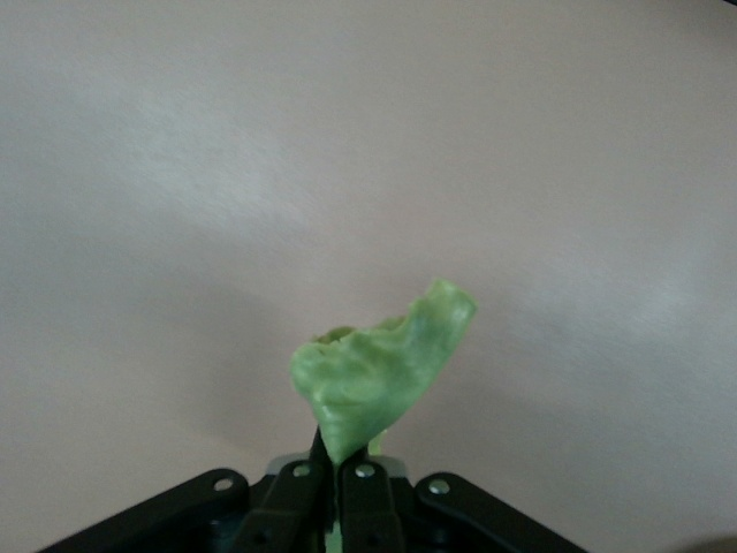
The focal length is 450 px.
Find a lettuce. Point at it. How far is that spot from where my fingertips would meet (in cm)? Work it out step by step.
Where the fingertips would meet: at (344, 450), depth ≈ 16.4 cm
Lettuce: at (359, 377), depth ≈ 13.6 cm
Ahead = object depth - fingertip depth = 13.6 - 16.4 = -2.8 cm
Right of the fingertips ≈ 0.7 cm
Down from the fingertips ≈ -3.3 cm
Distance = √(ahead² + right² + down²) = √((-2.8)² + 0.7² + (-3.3)²) = 4.4 cm
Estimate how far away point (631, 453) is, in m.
0.29
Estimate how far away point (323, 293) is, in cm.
27.9
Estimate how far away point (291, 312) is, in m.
0.28
